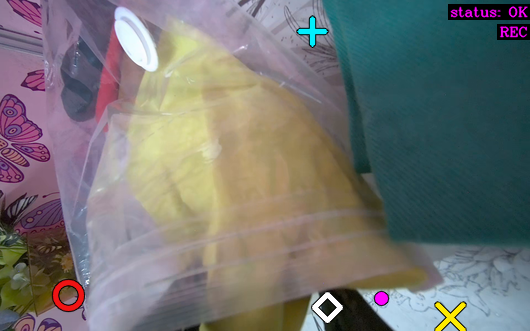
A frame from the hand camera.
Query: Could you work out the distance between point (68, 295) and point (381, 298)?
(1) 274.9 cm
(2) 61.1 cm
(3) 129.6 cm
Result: 2
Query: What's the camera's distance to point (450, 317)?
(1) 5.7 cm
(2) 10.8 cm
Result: 2
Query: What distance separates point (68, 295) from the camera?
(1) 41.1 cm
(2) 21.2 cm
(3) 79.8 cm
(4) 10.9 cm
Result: 1
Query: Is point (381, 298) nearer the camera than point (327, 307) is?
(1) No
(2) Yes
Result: 1
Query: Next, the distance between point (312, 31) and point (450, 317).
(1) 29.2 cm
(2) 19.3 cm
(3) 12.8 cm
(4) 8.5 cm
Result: 2
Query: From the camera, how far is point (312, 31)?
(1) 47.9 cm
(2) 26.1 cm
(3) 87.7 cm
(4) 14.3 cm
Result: 4
